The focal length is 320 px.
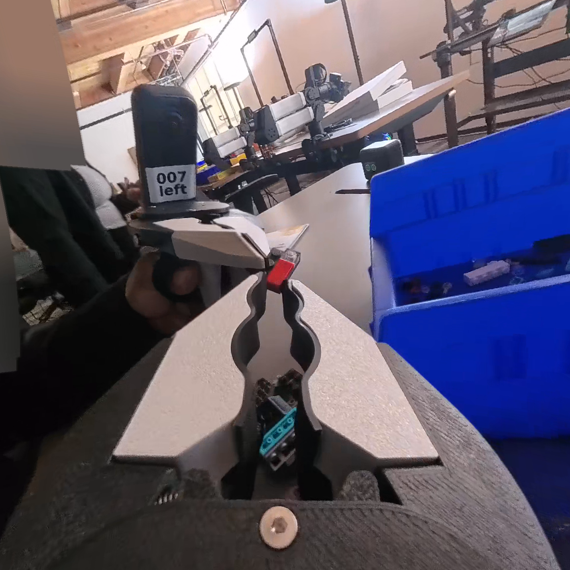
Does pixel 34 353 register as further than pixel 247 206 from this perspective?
No

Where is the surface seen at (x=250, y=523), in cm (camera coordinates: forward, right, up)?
(4.8, -0.5, -3.8)

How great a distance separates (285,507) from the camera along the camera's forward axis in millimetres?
51

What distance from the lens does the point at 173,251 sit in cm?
19.6

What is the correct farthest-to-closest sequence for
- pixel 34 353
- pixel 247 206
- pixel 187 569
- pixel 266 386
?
1. pixel 247 206
2. pixel 34 353
3. pixel 266 386
4. pixel 187 569

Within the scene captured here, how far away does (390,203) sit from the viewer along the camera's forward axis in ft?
0.988

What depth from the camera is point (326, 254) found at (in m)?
0.445

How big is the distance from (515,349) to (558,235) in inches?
8.76

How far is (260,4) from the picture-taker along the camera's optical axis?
5082 mm

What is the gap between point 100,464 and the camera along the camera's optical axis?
5.9cm

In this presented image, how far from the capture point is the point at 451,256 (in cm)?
30.7

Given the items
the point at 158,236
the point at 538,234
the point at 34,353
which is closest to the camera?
the point at 158,236

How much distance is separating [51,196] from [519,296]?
911 mm

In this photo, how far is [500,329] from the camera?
0.387 feet

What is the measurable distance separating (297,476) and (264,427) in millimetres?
35

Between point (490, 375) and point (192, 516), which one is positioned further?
point (490, 375)

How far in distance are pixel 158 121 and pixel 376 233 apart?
0.675ft

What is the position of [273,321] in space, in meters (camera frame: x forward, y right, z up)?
(0.349, -0.013, -0.041)

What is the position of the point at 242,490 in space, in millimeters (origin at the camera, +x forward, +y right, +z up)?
(186, -26, -125)

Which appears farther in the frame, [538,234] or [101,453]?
[538,234]

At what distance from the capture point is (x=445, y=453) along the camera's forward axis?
6.5 cm

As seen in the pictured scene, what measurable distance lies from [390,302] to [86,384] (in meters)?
0.308

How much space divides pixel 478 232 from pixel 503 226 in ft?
0.061
